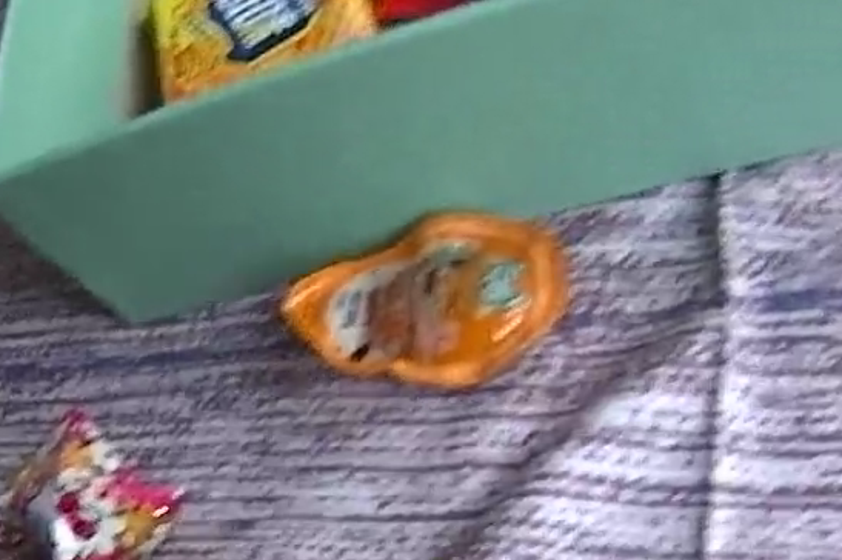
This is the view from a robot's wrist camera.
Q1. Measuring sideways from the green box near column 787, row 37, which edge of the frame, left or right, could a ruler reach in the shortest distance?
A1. right

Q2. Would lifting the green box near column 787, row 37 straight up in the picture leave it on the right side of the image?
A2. yes

